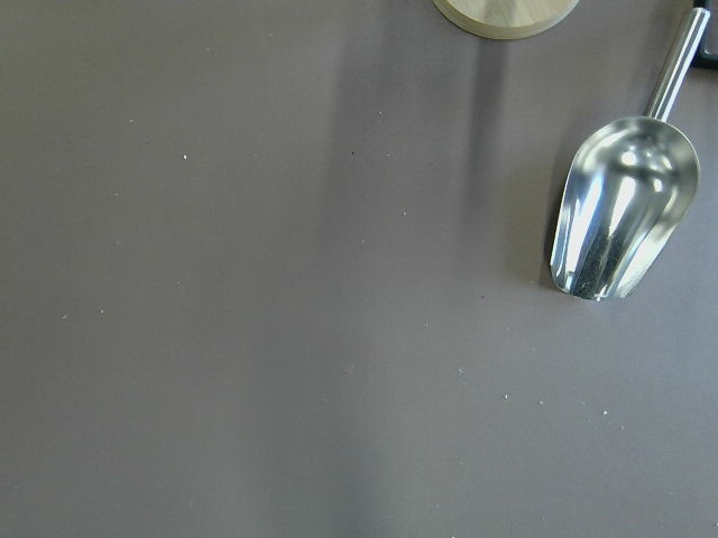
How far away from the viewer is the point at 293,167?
45.8 centimetres

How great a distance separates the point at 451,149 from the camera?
17.86 inches

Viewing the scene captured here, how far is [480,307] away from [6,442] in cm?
42.3

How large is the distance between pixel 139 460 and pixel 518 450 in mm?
317

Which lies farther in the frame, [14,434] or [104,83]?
[104,83]

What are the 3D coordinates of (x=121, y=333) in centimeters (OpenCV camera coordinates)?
(-20.7, 5.7, 44.9)

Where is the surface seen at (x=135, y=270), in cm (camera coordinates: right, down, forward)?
(-19.7, 0.3, 45.5)

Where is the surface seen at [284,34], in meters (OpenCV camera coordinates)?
(-0.069, -0.213, 0.472)

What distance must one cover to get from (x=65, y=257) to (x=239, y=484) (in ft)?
0.821

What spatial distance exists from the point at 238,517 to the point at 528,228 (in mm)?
344

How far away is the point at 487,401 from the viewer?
16.92 inches

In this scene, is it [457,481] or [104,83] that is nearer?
[457,481]

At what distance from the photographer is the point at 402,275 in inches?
17.47

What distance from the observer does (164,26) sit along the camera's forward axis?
0.478 metres

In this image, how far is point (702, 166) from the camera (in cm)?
44.2

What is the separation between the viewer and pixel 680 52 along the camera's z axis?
0.399 meters

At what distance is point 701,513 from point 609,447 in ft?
0.288

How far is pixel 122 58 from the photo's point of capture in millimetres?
477

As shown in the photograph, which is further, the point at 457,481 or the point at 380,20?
the point at 380,20

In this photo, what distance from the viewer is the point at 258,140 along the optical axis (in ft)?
1.516

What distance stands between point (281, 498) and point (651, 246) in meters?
0.363
